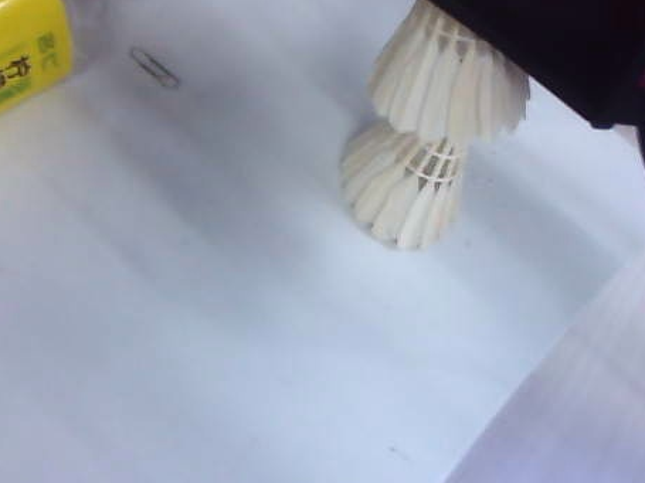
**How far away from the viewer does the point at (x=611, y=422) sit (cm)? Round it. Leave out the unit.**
36

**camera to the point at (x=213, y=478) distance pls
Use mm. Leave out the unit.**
232

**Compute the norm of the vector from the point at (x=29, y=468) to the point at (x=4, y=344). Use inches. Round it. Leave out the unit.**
2

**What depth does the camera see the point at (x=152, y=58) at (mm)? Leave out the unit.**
318

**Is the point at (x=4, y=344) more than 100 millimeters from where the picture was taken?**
yes

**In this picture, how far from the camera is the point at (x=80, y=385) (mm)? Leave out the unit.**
235

